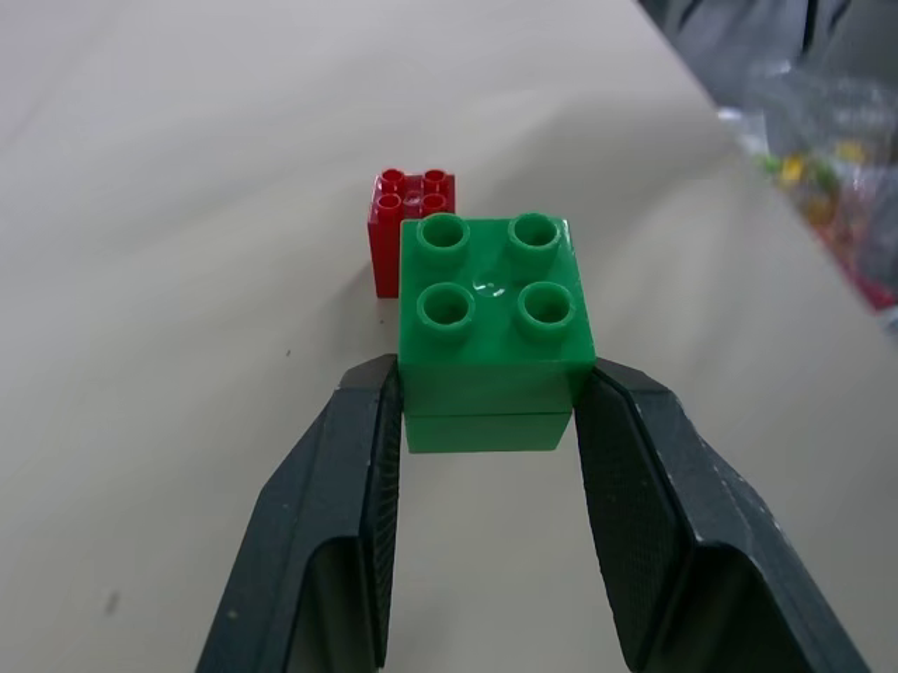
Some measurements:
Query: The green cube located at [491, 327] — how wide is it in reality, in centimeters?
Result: about 3.2 cm
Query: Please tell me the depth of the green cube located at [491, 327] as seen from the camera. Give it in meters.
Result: about 0.093 m
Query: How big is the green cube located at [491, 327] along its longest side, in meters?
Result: about 0.046 m
